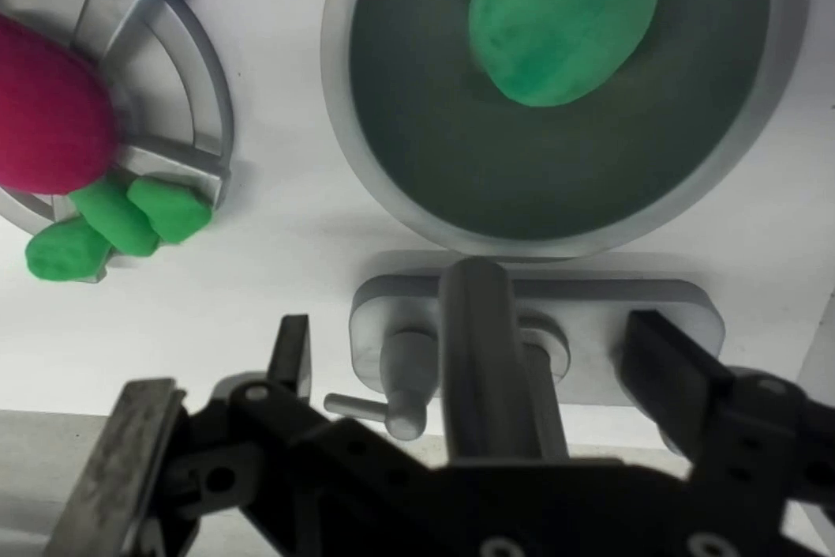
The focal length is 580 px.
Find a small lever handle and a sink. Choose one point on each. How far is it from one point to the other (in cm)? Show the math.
Small lever handle: at (405, 384), depth: about 23.1 cm
Sink: at (571, 186), depth: about 22.3 cm
Difference across the image: about 10.0 cm
Depth difference = 23.1 - 22.3 = 0.8 cm
Total distance = sqrt(difference across the image^2 + depth difference^2) = sqrt(10.0^2 + 0.8^2) = 10.0 cm
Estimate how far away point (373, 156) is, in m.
0.228
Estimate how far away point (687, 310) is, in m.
0.226
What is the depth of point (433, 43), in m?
0.209
